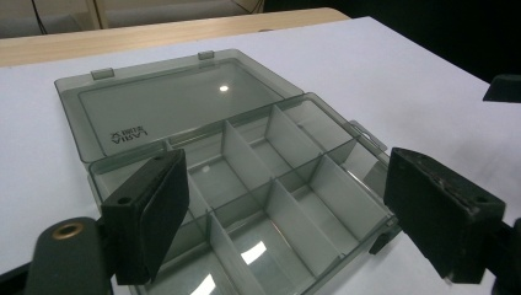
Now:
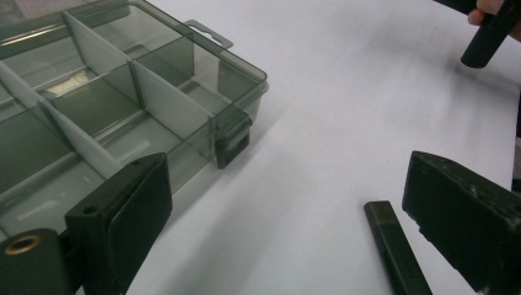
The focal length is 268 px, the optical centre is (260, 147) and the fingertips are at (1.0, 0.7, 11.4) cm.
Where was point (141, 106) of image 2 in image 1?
[307, 182]
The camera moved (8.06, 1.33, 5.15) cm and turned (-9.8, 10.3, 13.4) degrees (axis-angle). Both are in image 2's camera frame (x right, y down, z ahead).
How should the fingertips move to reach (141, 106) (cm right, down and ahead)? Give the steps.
In image 1: (307, 182)
Lens distortion: small
With the camera's turn undone = (307, 182) rotated by (9.8, -10.3, -13.4) degrees = (260, 130)
Shift in x = 260 - 141 = 119 px
Pixels from centre = 260 - 260 = 0 px
Depth = (focal length * move right - pixels from centre * move ahead) / shift = (268 * 8.06 - 0 * 5.15) / 119 = (2160.08 - 0) / 119 = 2160.08 / 119 = 18.2 cm
Right of the camera = (x - centre x) * depth / focal length = (141 - 260) * 18.2 / 268 = -8.1 cm
Down from the camera = (y - centre y) * depth / focal length = (106 - 147) * 18.2 / 268 = -2.8 cm
From the fingertips = (right, down, depth) - fingertips = (-8.1, -2.8, 18.2) - (1.0, 0.7, 11.4) = (-9.1, -3.5, 6.8) cm
Between the fingers? no
